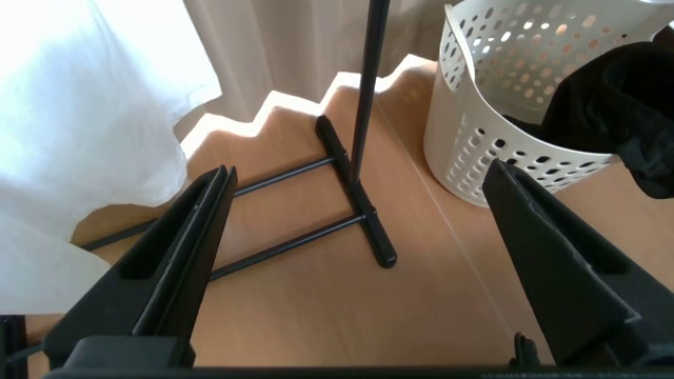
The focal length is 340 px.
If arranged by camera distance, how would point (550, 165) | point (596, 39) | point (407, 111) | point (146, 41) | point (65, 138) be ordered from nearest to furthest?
point (65, 138)
point (146, 41)
point (550, 165)
point (596, 39)
point (407, 111)

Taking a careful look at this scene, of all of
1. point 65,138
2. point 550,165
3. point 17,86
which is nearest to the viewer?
point 17,86

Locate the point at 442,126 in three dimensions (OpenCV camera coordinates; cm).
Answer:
(21.1, -12.4, 69.0)

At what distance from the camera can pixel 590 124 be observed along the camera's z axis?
571mm

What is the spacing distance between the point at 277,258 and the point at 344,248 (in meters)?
0.149

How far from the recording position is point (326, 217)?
80.2 centimetres

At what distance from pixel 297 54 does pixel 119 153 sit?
481 millimetres

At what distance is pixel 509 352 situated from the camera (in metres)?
0.688

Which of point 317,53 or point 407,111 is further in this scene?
point 407,111

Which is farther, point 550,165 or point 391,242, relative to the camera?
point 391,242

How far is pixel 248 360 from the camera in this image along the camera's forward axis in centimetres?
66.3

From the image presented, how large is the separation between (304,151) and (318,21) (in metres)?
0.309

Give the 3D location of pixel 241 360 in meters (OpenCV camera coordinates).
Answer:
(-0.182, 0.329, 0.662)

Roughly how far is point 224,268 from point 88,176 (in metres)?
0.404

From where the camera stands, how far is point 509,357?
2.236 ft

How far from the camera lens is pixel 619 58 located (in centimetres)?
56.6

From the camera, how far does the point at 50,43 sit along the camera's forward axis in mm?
289

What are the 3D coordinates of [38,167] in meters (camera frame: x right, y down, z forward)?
(-0.278, -0.020, 0.320)

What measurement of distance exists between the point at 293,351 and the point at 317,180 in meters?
0.380

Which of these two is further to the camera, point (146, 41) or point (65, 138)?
point (146, 41)

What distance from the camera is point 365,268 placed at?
0.752 m

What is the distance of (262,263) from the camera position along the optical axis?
75.1cm

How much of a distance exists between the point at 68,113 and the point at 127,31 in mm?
124
